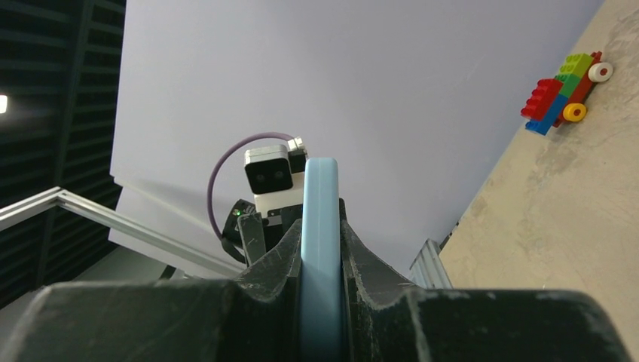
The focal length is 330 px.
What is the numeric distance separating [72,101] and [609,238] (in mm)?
2949

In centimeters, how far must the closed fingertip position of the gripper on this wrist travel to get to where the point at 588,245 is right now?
41.4

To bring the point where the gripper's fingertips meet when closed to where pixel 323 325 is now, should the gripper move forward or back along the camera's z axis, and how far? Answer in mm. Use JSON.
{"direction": "back", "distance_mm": 63}

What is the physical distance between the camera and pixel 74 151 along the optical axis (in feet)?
8.475

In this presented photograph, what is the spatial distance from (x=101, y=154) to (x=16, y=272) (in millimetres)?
1114

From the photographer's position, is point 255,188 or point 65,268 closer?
point 255,188

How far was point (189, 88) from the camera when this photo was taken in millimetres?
809

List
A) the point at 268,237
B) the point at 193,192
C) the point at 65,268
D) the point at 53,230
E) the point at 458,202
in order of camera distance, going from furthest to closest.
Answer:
the point at 65,268
the point at 53,230
the point at 193,192
the point at 458,202
the point at 268,237

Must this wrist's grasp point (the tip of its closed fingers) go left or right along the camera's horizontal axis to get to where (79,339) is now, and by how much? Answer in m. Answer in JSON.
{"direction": "left", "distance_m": 0.022}

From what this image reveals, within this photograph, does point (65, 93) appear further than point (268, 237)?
Yes

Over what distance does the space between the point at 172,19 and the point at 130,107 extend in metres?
0.273

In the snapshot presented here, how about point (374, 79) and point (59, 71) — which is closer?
point (374, 79)

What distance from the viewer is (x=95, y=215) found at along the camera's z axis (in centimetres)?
83.4

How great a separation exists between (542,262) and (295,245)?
47.8 cm

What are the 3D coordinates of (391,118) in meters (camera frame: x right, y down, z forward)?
(0.146, -0.150, 0.726)

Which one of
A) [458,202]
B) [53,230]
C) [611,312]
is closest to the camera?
[611,312]

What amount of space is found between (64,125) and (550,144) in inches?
114.33

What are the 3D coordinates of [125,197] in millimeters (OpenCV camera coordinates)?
(-627, 39, 1017)

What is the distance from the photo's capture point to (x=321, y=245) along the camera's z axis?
101 millimetres

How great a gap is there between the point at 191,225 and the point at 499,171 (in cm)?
83.6

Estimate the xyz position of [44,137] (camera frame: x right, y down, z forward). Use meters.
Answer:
(-1.977, -0.336, 2.270)

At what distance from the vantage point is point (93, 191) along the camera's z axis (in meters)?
2.931

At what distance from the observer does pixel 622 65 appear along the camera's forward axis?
0.463m

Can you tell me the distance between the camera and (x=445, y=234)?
2.650 ft

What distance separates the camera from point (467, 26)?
0.643 metres

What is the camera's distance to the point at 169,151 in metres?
0.901

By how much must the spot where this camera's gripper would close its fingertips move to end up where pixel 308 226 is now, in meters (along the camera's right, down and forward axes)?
(-0.004, -0.013, -0.043)
